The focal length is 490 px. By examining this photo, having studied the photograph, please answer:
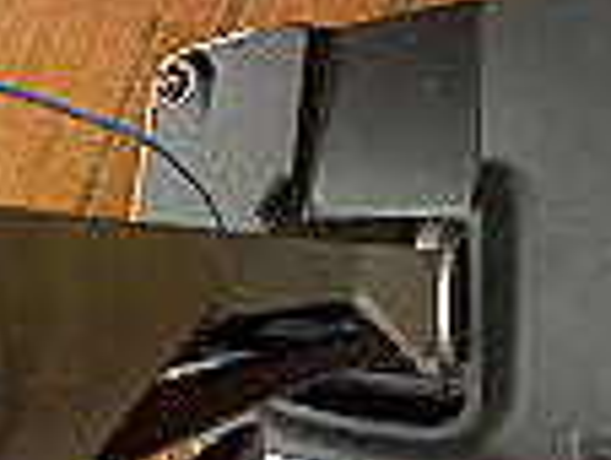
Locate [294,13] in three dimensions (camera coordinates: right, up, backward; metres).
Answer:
(-0.017, 0.385, -0.874)

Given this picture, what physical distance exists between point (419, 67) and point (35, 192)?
101.0 cm

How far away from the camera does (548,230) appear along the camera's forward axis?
366 mm

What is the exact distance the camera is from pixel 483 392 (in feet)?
1.17

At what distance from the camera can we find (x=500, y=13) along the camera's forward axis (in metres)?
0.42

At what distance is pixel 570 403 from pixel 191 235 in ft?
1.06

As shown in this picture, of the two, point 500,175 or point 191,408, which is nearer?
point 191,408

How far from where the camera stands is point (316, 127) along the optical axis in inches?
20.95

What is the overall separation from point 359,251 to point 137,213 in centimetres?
41.7

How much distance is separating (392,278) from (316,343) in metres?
0.06

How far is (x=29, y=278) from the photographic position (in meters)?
0.11

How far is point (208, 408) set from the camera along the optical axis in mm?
181

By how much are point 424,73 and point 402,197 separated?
13.5cm

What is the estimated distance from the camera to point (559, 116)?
1.241 ft

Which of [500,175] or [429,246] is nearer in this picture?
[429,246]

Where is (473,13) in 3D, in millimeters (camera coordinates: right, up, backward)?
(168, 217, -476)

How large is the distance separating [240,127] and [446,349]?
34.4 cm

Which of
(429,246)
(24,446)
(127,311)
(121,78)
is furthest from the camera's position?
(121,78)

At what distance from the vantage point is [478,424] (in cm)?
36.2

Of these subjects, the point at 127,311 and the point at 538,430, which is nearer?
the point at 127,311

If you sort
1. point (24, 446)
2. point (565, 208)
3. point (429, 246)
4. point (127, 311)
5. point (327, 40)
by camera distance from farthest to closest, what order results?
point (327, 40) > point (565, 208) > point (429, 246) > point (127, 311) > point (24, 446)

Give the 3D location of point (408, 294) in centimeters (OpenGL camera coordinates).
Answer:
(6.3, -4.0, -29.6)

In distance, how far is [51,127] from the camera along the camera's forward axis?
3.806 ft
